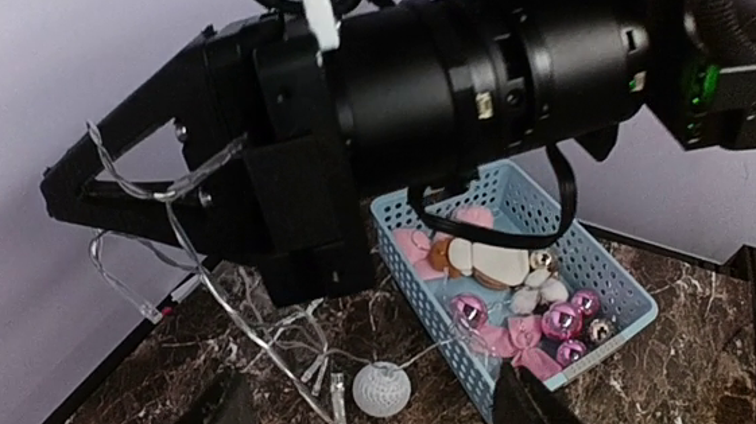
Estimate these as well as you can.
Lateral shift needed to align the end effector with the white glittery ball ornament near 382,384? 1.2 cm to the right
From the fingertips, how far forward (along the gripper axis) is the white glittery ball ornament near 382,384? about 18.3 cm
